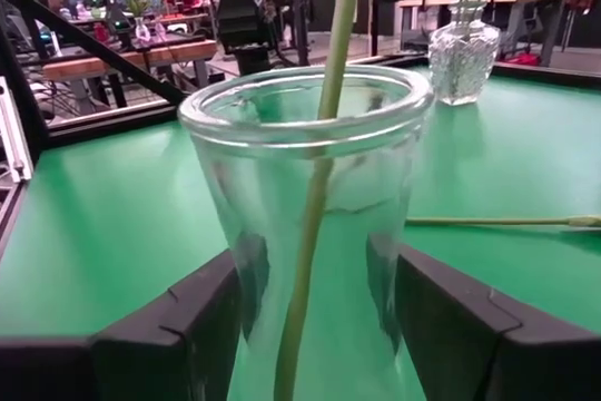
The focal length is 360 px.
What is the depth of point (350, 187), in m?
0.073
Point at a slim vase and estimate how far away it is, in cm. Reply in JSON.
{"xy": [464, 40], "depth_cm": 48.5}
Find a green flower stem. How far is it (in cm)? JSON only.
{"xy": [286, 362], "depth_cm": 8.8}
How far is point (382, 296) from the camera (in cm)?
8.9
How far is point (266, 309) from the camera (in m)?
0.087
